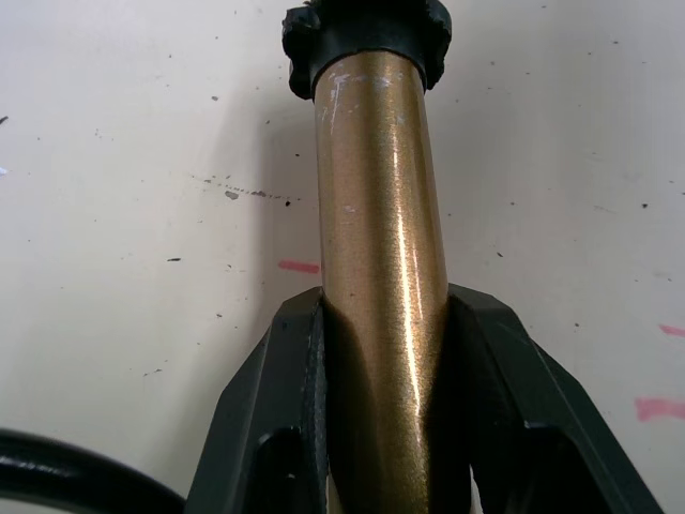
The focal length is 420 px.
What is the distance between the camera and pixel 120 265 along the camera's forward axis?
11.6cm

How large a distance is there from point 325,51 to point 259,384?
7.1 cm

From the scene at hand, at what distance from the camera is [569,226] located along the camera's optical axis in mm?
121

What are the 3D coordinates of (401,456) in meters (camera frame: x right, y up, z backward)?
(0.009, -0.032, -0.068)

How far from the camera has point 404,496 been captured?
0.219 ft

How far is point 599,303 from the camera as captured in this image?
0.368 ft

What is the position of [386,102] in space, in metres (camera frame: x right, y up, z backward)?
(0.009, 0.033, -0.088)

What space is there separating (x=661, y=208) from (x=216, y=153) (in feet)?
0.441

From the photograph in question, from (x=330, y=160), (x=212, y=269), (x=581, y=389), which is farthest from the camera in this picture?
(x=212, y=269)

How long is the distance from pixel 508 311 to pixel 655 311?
0.066 metres

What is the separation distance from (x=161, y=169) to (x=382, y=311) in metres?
0.090

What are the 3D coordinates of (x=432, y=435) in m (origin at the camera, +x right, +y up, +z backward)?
(0.015, -0.029, -0.070)

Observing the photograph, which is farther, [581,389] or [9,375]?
[9,375]

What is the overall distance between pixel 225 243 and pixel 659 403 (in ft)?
0.389

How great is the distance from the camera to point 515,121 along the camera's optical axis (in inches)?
5.25

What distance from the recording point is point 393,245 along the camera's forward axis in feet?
0.262

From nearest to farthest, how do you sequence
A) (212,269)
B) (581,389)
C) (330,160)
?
(581,389) → (330,160) → (212,269)

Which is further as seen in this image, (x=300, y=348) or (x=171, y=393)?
(x=171, y=393)

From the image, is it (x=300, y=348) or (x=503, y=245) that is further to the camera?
(x=503, y=245)

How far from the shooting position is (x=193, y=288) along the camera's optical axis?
0.371 ft

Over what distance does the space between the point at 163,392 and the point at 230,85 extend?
0.326 feet

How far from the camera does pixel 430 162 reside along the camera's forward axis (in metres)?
0.092

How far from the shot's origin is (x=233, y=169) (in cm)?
12.8
